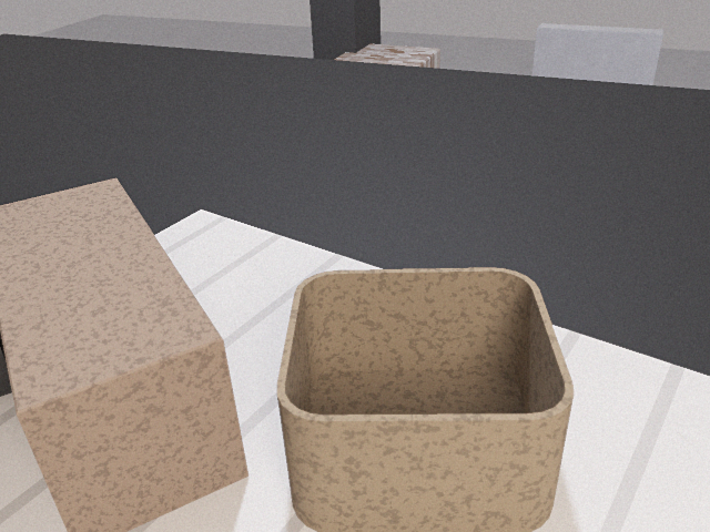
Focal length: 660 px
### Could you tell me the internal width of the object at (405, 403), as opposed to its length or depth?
4 inches

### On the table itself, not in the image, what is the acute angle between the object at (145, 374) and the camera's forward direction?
28 deg

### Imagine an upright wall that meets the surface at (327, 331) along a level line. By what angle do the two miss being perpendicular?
90 deg

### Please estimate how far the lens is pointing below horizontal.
32 deg

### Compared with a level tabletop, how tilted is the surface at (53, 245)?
0 deg

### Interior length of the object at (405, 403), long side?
4 inches

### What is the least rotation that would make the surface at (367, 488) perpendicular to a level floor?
0 deg

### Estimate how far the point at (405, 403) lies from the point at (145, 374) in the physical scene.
5 inches

